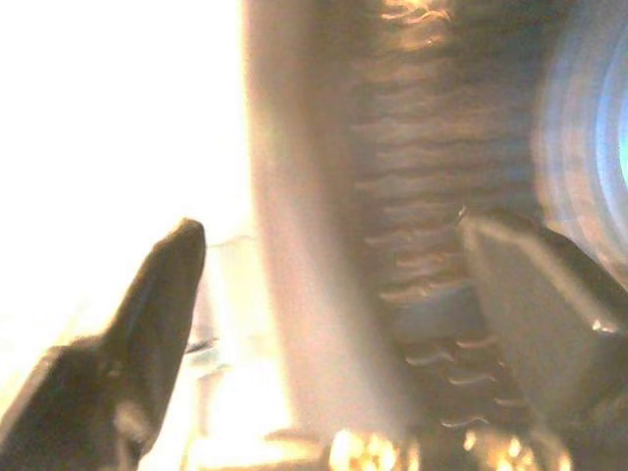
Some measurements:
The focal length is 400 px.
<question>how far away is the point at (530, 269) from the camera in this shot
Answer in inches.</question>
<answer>3.0</answer>
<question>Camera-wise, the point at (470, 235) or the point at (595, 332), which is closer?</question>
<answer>point at (595, 332)</answer>
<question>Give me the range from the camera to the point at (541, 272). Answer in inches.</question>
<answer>2.9</answer>
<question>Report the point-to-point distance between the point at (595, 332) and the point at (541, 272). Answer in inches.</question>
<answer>0.5</answer>
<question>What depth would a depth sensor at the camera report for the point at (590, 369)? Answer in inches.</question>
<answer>2.5</answer>
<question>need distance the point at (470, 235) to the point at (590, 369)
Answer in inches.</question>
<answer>1.6</answer>
